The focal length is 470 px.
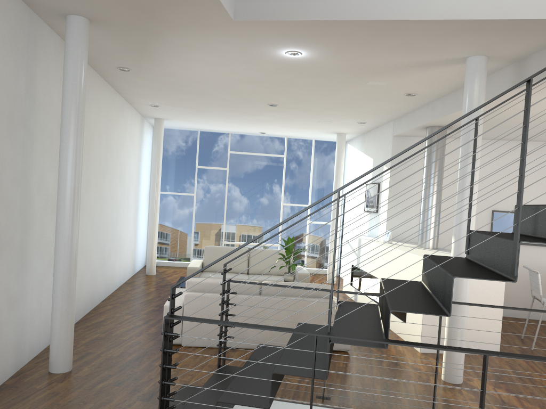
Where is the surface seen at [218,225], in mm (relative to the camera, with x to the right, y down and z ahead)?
(-971, 145, 8396)

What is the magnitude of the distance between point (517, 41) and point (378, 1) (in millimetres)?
993

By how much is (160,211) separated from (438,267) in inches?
259

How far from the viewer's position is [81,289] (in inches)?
179

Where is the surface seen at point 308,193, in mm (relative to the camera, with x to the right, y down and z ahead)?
(640, -421, 8536)

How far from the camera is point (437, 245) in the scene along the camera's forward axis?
5279 millimetres

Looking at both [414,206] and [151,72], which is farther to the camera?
[414,206]

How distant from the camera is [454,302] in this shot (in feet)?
9.53

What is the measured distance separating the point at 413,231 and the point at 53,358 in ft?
14.6

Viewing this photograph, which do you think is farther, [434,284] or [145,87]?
[145,87]

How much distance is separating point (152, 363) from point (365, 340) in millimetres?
2081

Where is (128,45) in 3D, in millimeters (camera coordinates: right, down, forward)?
(-1124, -1341, 3684)

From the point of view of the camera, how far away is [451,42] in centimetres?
319

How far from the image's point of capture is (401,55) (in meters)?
3.51

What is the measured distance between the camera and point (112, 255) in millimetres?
5751

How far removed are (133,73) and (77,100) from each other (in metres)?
1.52

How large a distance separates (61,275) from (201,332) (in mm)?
1257

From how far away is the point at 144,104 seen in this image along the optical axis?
6.10m

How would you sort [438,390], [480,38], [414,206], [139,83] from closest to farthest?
1. [480,38]
2. [438,390]
3. [139,83]
4. [414,206]

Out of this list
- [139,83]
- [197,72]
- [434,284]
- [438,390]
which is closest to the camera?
[434,284]

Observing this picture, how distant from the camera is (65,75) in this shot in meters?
3.14

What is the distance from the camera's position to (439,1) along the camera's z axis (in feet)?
9.23

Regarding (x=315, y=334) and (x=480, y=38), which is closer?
(x=315, y=334)
